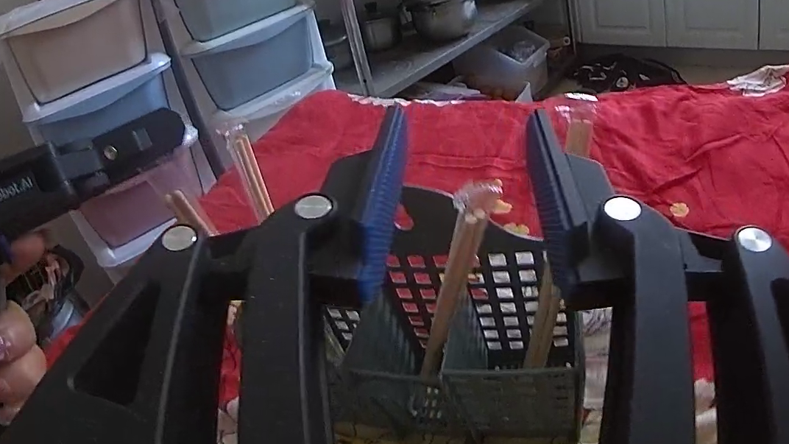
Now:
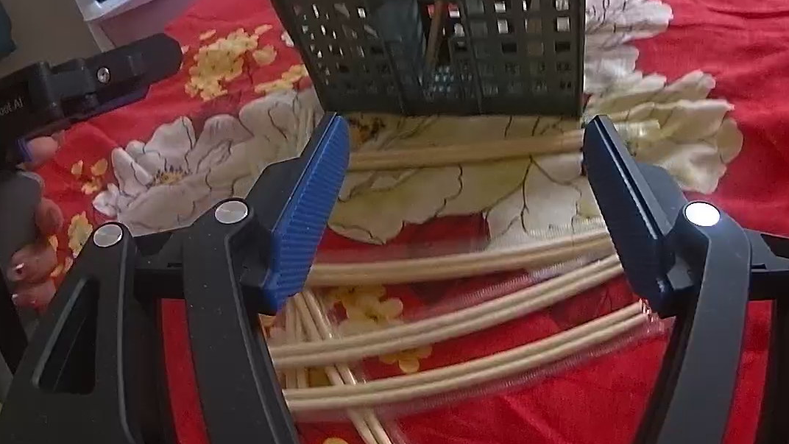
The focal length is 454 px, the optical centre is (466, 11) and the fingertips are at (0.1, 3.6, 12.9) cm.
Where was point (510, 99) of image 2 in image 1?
[505, 432]
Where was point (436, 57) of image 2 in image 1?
[426, 380]
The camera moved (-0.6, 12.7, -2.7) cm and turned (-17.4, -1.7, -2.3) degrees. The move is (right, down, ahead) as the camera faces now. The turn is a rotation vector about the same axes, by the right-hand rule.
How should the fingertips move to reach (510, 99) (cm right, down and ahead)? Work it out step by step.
Match in image 1: (505, 432)
Lens distortion: too large to triangulate
Depth by eye ≈ 26.1 cm
Right of the camera ≈ 2.6 cm
Down from the camera ≈ 5.2 cm
Offset = (right, down, depth) − fingertips = (2.6, 5.2, 26.1) − (0.1, 3.6, 12.9) = (2.5, 1.6, 13.2) cm
Between the fingers? no
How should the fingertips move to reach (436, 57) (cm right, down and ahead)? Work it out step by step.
Match in image 1: (426, 380)
Lens distortion: too large to triangulate
Depth by eye ≈ 26.0 cm
Right of the camera = (x − centre x) × depth ÷ focal length = (436 − 466) × 26.0 ÷ 454 = -1.7 cm
Down from the camera = (y − centre y) × depth ÷ focal length = (57 − 11) × 26.0 ÷ 454 = 2.6 cm
Offset = (right, down, depth) − fingertips = (-1.7, 2.6, 26.0) − (0.1, 3.6, 12.9) = (-1.8, -1.0, 13.1) cm
Between the fingers? no
